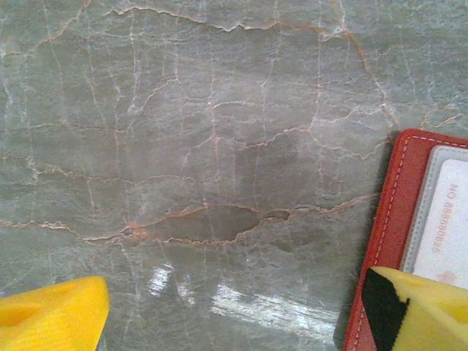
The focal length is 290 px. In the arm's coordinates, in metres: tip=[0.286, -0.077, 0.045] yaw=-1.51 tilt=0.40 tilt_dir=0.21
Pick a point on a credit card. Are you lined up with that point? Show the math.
Credit card: at (436, 251)
Going straight down, the gripper lands at: (239, 248)
Offset right in the image ≈ 0.077 m
Offset up in the image ≈ 0.003 m
Image right, in the arm's axes = (cos(yaw), sin(yaw)) = (cos(-1.51), sin(-1.51)) = (0.061, -0.998)
Image up, in the arm's axes = (-sin(yaw), cos(yaw)) = (0.998, 0.061)
Move = offset right · image right + offset up · image up = 0.077 · (0.061, -0.998) + 0.003 · (0.998, 0.061) = (0.008, -0.077) m
New position = tip + move = (0.286, -0.077) + (0.008, -0.077) = (0.294, -0.154) m
Distance to move = √(0.008² + (-0.077)²) = 0.077 m
Lined up (within 0.02 m)? 0.077 ≥ 0.02, so no
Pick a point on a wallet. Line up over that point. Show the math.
Wallet: at (413, 146)
Going straight down, the gripper lands at: (239, 248)
Offset right in the image ≈ 0.070 m
Offset up in the image ≈ 0.045 m
Image right, in the arm's axes = (cos(yaw), sin(yaw)) = (cos(-1.51), sin(-1.51)) = (0.061, -0.998)
Image up, in the arm's axes = (-sin(yaw), cos(yaw)) = (0.998, 0.061)
Move = offset right · image right + offset up · image up = 0.070 · (0.061, -0.998) + 0.045 · (0.998, 0.061) = (0.049, -0.067) m
New position = tip + move = (0.286, -0.077) + (0.049, -0.067) = (0.335, -0.144) m
Distance to move = √(0.049² + (-0.067)²) = 0.083 m
Lined up before the move (within 0.02 m)? 0.083 ≥ 0.02, so no
